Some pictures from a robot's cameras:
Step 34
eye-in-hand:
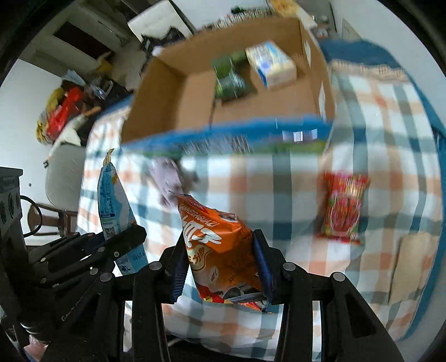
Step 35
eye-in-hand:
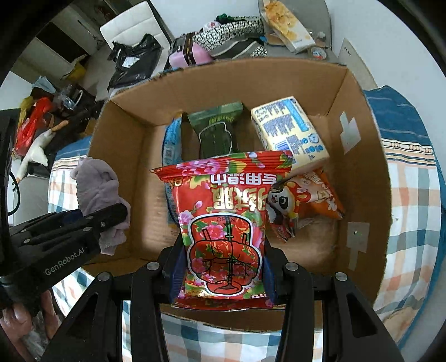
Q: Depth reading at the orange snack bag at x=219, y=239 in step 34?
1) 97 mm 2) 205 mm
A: 1
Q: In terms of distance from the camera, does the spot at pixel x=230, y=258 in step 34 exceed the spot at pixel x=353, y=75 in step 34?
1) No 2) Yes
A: 1
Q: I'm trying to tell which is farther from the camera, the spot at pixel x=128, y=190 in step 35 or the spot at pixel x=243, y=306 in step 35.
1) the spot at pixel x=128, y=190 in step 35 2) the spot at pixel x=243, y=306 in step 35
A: 1
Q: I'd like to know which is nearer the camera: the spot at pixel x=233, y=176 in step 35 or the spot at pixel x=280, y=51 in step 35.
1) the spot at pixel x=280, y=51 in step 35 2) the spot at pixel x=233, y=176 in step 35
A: 2
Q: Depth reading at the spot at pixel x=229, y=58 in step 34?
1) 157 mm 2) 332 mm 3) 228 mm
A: 2
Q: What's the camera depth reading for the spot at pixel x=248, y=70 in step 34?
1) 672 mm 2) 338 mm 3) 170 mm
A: 2
